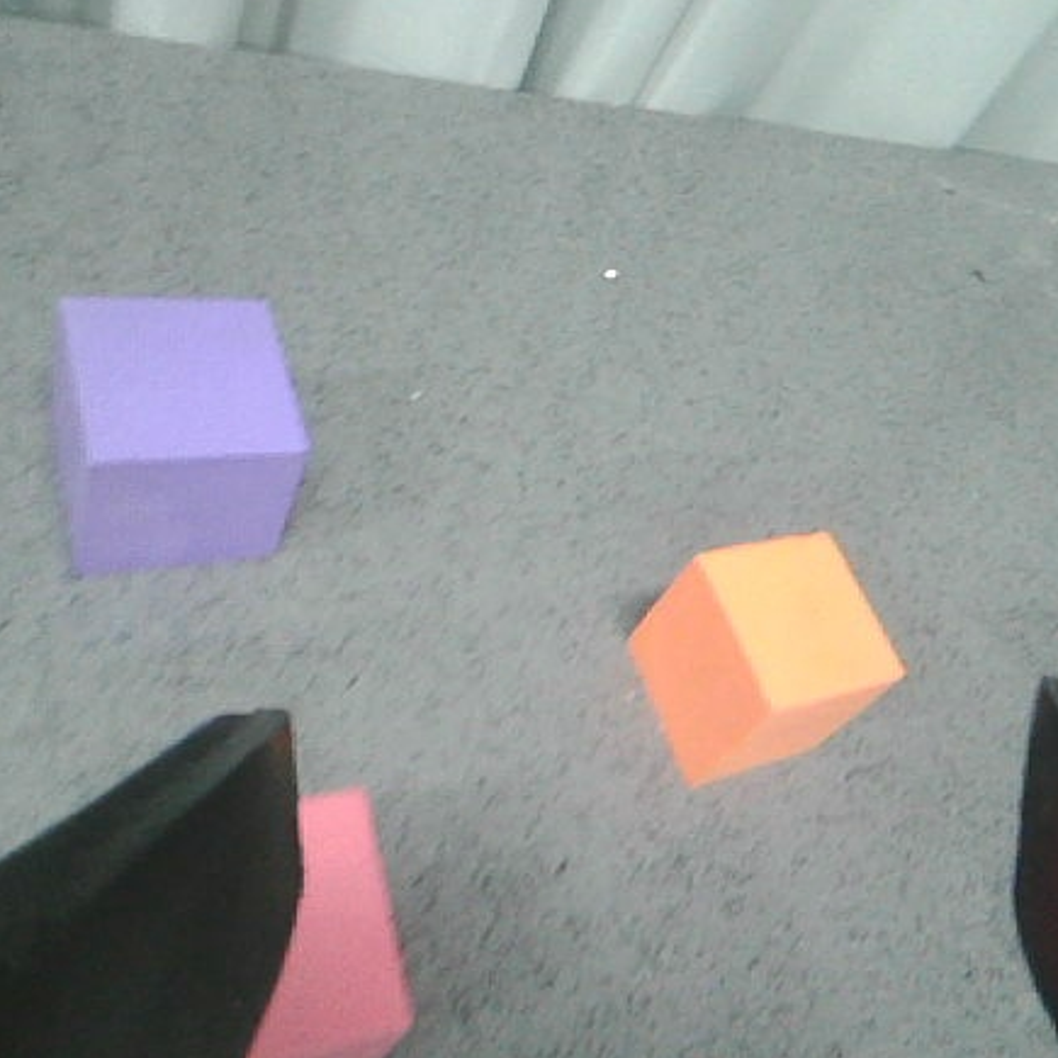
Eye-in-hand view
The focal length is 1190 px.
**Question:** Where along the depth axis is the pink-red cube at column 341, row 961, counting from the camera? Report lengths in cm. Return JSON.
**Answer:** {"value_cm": 28.2}

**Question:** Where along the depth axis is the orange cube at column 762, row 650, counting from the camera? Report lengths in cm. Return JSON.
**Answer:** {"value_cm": 38.1}

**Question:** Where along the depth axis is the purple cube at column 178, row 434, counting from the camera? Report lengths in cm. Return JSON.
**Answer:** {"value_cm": 34.5}

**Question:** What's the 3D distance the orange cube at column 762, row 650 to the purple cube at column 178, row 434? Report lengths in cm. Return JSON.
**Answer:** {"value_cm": 18.8}

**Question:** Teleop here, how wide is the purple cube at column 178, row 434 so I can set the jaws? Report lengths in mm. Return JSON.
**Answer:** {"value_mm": 75}

